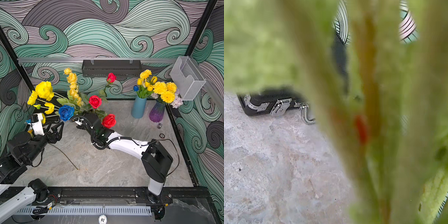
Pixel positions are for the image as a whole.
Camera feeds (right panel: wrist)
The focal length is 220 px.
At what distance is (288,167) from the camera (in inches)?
16.79

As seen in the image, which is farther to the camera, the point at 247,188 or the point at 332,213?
the point at 332,213

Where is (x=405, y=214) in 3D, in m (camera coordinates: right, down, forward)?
(0.026, 0.034, 0.079)

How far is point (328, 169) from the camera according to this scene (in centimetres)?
46.6

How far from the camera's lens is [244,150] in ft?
1.323

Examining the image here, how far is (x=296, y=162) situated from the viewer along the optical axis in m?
0.439

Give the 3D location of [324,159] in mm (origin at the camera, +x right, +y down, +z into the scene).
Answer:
(-18, 89, 474)

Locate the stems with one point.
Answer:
[363, 48]

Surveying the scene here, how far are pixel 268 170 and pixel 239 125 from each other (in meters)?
0.088

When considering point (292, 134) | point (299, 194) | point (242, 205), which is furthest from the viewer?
point (292, 134)

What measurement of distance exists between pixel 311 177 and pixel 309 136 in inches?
3.15

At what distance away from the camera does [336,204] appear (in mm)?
433

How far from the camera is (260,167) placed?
40.3 cm

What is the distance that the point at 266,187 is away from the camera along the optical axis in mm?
390

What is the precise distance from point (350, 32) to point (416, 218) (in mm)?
81

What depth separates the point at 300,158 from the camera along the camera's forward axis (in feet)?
1.472

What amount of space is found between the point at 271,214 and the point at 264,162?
7.8 centimetres
